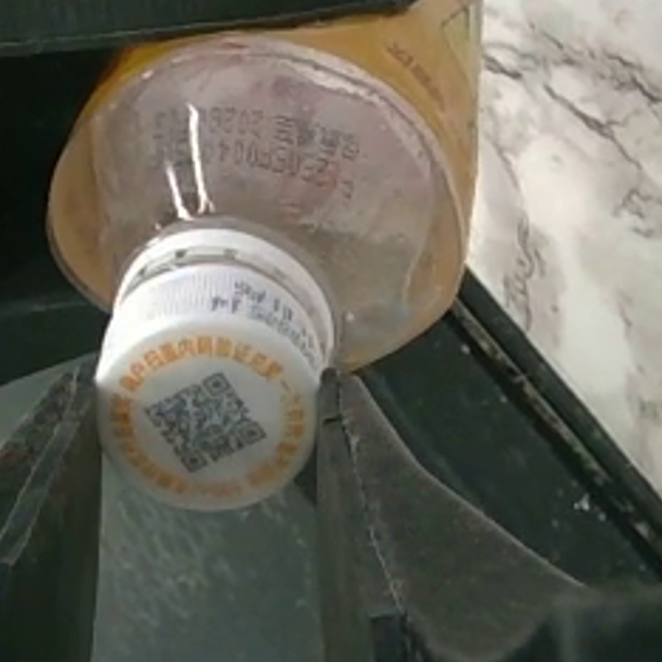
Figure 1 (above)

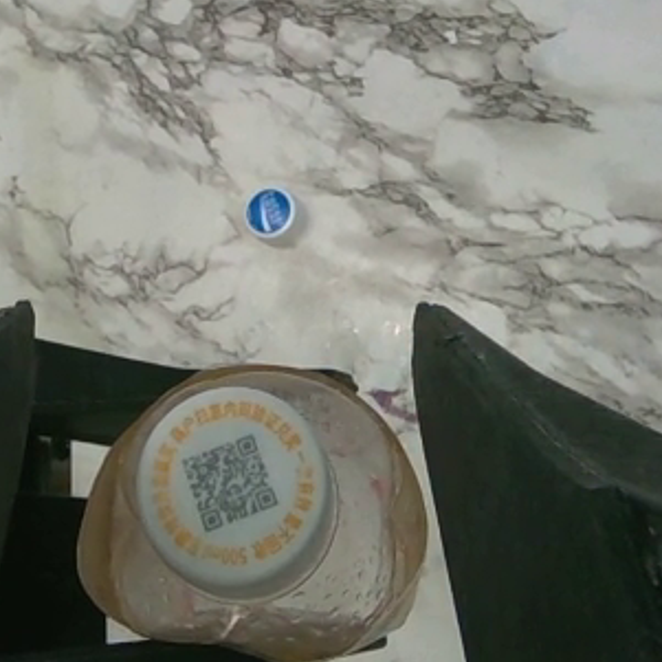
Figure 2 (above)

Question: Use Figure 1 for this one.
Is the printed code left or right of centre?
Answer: Left.

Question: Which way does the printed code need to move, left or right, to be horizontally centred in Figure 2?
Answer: Right.

